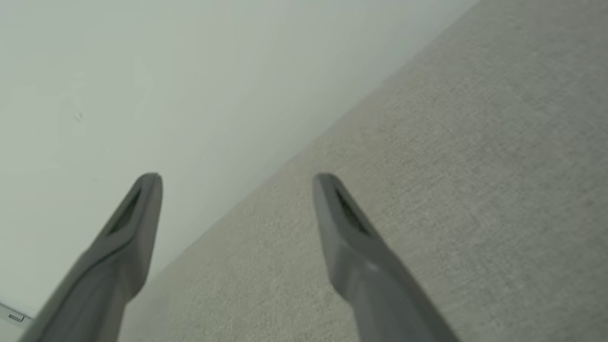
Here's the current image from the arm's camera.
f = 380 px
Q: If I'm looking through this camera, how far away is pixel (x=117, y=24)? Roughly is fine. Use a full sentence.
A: Looking through the camera, pixel (x=117, y=24) is about 0.53 m away.
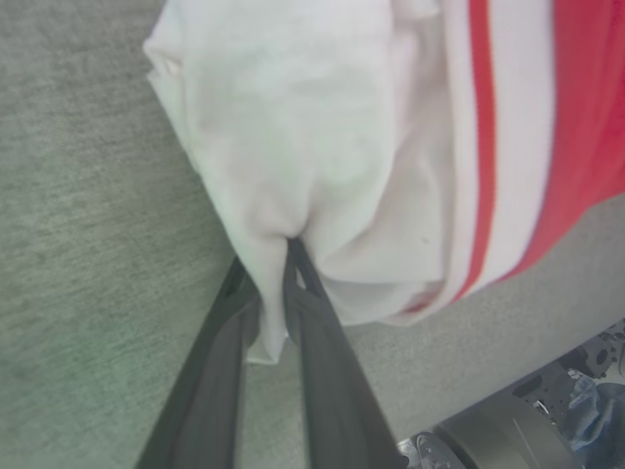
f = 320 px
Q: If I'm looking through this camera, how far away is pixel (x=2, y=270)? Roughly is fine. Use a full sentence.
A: Looking through the camera, pixel (x=2, y=270) is about 0.07 m away.
